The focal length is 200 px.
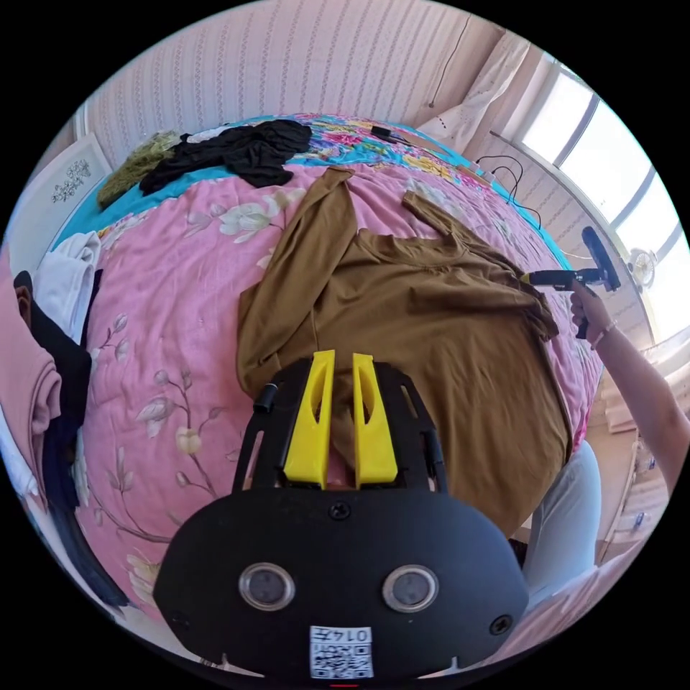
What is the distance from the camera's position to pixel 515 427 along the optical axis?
19.4 cm

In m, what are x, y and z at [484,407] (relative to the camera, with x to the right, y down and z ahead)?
(0.157, 0.062, 0.197)

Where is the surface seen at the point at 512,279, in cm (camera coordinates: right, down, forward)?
(32.2, -14.4, 30.2)

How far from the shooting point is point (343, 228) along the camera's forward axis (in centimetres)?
25.5

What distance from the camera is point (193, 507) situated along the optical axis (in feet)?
0.374

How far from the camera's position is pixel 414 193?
327 millimetres

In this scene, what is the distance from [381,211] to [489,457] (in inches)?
14.98

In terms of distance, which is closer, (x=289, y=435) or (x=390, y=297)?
(x=289, y=435)

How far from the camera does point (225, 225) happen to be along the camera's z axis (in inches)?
8.82

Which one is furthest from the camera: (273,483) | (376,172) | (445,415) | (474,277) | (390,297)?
(376,172)

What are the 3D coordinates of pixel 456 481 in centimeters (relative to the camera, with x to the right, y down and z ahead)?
(11.0, 13.0, 16.3)

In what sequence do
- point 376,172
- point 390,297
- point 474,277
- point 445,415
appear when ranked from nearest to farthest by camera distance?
1. point 445,415
2. point 390,297
3. point 474,277
4. point 376,172

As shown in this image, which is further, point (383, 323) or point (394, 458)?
point (383, 323)

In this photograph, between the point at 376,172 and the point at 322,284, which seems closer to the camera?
the point at 322,284

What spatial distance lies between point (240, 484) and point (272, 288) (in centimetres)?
19.3

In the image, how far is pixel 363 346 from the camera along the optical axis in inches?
7.85

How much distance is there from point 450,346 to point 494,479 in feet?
0.551

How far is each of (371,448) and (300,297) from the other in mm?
174

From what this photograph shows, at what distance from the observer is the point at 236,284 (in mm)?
201

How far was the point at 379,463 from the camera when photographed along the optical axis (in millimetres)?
63

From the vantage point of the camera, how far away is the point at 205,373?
16.2cm

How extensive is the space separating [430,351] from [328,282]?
0.137 metres

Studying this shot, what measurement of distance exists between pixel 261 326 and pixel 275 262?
8.7 centimetres
